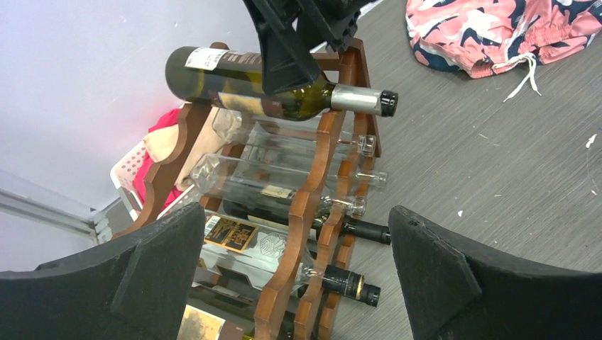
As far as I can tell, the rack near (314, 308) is 0.37 m from the camera.
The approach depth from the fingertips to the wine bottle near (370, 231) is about 0.16 m.
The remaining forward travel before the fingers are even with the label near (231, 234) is 0.11 m.
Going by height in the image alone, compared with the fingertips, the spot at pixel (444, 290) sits lower.
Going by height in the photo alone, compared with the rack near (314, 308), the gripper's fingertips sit higher.
